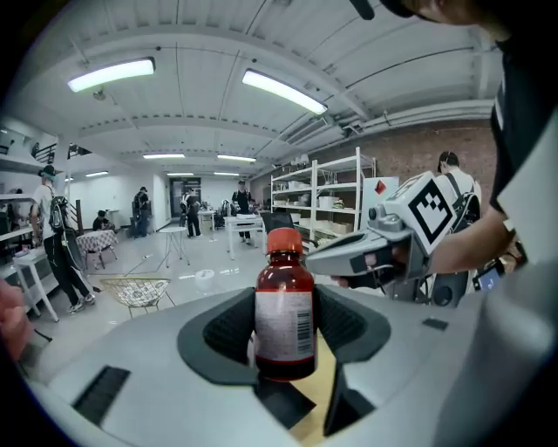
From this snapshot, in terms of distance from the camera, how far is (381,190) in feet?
5.09

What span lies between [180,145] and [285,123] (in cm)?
315.2

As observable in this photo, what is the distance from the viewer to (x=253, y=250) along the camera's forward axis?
3.03m

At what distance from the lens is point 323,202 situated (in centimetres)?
245.9

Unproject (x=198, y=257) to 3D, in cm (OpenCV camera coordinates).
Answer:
(-174.8, 75.3, 239.8)

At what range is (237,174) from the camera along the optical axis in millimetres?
5586

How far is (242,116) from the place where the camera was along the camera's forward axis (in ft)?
7.30

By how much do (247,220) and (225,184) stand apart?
403.2cm

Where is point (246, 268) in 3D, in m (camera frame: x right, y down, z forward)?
(-0.641, 0.819, 2.181)

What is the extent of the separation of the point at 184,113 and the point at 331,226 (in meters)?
3.65

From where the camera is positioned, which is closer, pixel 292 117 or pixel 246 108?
pixel 246 108

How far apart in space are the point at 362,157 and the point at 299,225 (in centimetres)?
195.7

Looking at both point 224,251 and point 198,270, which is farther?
point 224,251

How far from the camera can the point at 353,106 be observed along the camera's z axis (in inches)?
60.70

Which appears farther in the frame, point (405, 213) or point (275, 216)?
point (275, 216)

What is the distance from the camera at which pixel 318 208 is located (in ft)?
8.60

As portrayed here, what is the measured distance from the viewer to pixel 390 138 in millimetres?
1723
